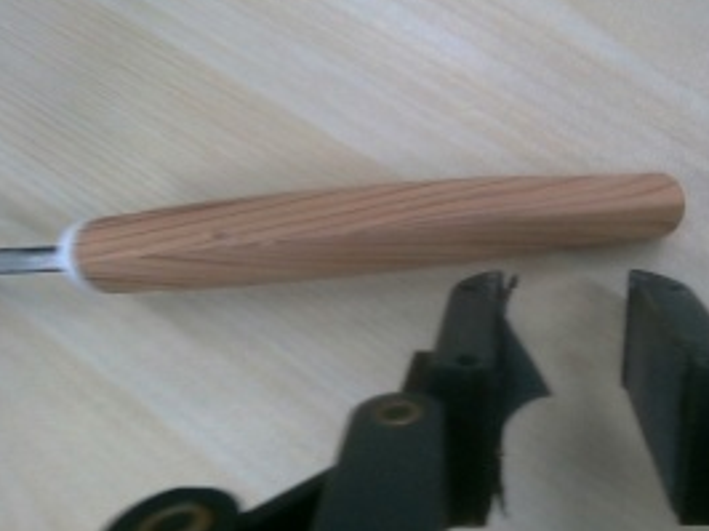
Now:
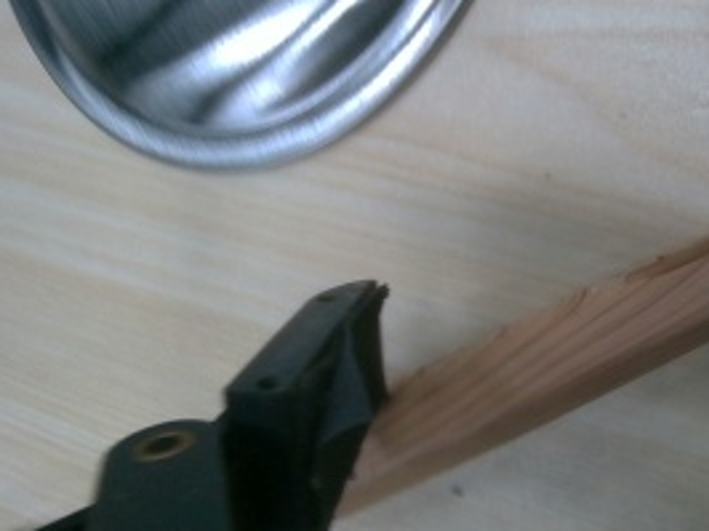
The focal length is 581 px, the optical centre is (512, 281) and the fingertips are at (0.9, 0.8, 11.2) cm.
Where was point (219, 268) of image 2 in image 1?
out of view
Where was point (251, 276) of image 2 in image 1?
out of view
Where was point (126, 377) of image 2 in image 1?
[13, 67]
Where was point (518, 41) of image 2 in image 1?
out of view
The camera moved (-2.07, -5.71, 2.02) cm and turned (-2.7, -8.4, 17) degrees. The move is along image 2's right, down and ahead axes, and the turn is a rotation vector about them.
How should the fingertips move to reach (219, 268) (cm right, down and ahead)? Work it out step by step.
In image 1: out of view, so can't triangulate
Depth ≈ 15.0 cm
Right of the camera = (x - centre x) · depth / focal length = (219 - 512) · 15.0 / 581 = -7.6 cm
Down from the camera = (y - centre y) · depth / focal length = (268 - 281) · 15.0 / 581 = -0.3 cm
From the fingertips = (right, down, depth) - fingertips = (-7.6, -0.3, 15.0) - (0.9, 0.8, 11.2) = (-8.5, -1.1, 3.8) cm
Between the fingers? no
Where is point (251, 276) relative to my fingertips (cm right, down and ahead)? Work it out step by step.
In image 1: out of view, so can't triangulate
Depth ≈ 14.9 cm
Right of the camera = (x - centre x) · depth / focal length = (251 - 512) · 14.9 / 581 = -6.7 cm
Down from the camera = (y - centre y) · depth / focal length = (276 - 281) · 14.9 / 581 = -0.1 cm
From the fingertips = (right, down, depth) - fingertips = (-6.7, -0.1, 14.9) - (0.9, 0.8, 11.2) = (-7.6, -0.9, 3.7) cm
Between the fingers? no
